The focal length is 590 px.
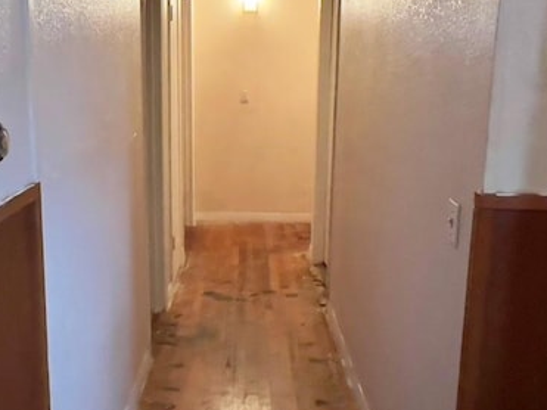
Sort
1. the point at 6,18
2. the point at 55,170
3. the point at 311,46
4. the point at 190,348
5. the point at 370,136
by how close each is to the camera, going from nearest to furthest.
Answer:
the point at 6,18 < the point at 55,170 < the point at 370,136 < the point at 190,348 < the point at 311,46

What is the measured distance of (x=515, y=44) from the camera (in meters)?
1.22

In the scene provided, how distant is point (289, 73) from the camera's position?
500cm

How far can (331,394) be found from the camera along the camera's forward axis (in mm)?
2706

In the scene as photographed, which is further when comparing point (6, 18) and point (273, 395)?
point (273, 395)

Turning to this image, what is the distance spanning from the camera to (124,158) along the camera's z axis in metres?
2.23

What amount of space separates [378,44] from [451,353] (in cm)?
120

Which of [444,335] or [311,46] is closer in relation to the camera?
[444,335]

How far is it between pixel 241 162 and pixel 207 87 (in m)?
0.72

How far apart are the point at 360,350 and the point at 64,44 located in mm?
1800

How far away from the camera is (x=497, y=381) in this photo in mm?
1415

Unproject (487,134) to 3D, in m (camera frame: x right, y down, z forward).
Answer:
(0.44, -0.15, 1.27)

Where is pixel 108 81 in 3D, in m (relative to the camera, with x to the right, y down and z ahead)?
(-0.55, -0.41, 1.91)

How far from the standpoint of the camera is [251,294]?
3768 millimetres

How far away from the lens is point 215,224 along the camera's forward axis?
17.2 ft

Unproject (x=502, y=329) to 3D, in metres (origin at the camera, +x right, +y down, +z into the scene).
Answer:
(0.51, 0.28, 1.39)

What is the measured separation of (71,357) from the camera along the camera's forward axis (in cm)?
161

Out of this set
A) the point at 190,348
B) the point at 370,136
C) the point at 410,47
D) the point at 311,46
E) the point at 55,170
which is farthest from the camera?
the point at 311,46

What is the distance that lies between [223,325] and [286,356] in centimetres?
46

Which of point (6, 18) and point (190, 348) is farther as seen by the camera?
point (190, 348)

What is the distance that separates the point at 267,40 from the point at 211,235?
1703 millimetres

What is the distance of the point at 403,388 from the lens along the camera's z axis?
6.39 ft

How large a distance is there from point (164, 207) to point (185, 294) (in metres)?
0.65
